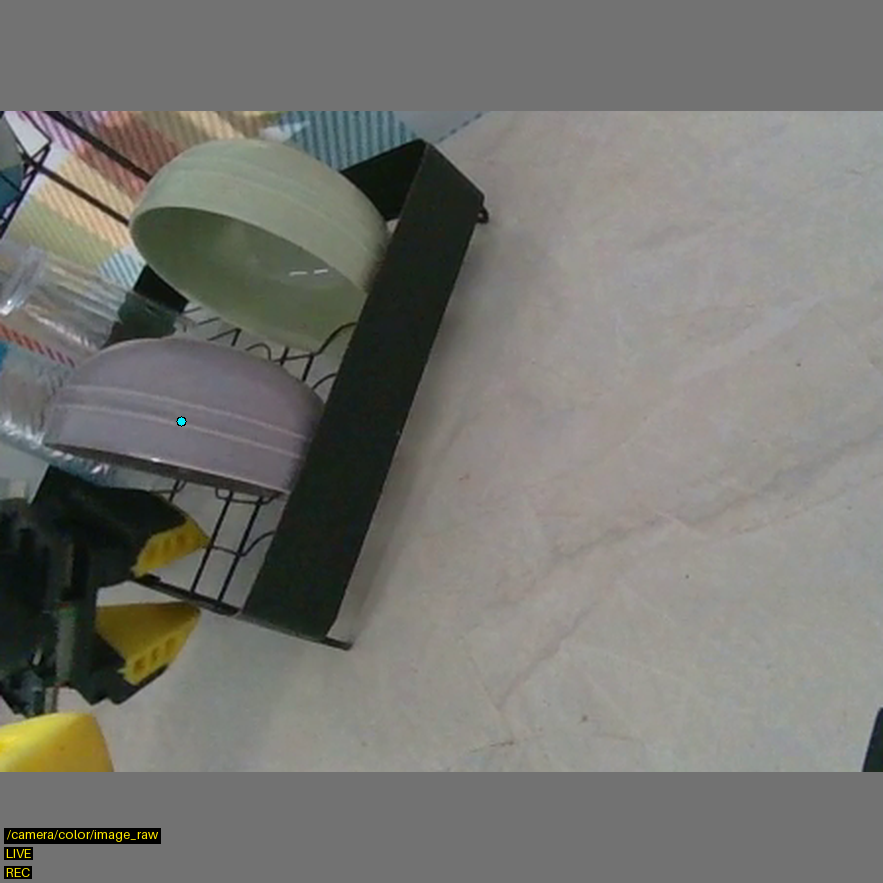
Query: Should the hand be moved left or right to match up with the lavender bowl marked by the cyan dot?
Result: left
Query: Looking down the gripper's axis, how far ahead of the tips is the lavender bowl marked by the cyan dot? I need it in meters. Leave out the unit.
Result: 0.256
